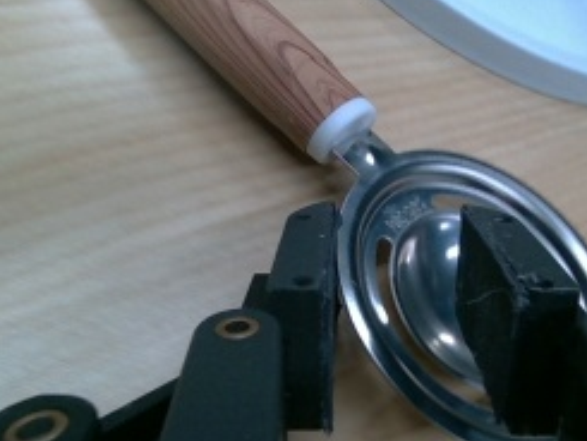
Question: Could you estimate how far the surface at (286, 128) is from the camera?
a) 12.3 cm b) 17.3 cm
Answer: a)

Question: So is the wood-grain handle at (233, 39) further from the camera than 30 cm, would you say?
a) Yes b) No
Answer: b)

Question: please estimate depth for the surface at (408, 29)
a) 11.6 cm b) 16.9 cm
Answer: b)

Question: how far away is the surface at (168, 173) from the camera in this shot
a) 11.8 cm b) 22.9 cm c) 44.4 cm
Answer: a)

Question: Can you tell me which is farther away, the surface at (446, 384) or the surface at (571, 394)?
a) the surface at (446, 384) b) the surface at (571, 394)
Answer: a)

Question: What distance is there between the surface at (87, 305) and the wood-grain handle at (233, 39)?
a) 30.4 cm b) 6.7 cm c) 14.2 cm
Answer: b)

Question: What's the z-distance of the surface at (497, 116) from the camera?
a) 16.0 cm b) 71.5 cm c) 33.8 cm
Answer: a)

